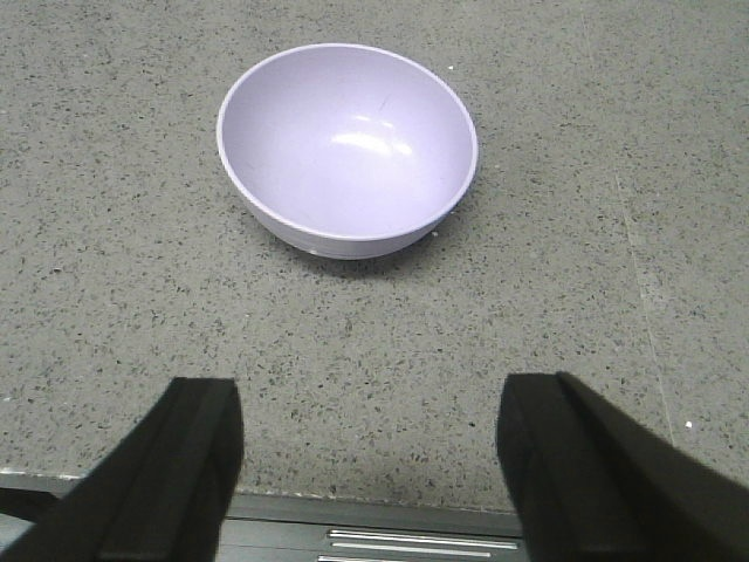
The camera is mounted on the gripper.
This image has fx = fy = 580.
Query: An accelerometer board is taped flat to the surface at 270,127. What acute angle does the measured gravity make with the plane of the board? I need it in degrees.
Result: Around 37 degrees.
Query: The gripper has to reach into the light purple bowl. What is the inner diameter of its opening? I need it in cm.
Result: Around 12.7 cm.
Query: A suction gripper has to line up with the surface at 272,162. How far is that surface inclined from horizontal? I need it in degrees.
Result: Around 35 degrees.
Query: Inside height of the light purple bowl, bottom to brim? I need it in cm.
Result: Around 4.4 cm.
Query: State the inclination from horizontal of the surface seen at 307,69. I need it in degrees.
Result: Around 59 degrees.
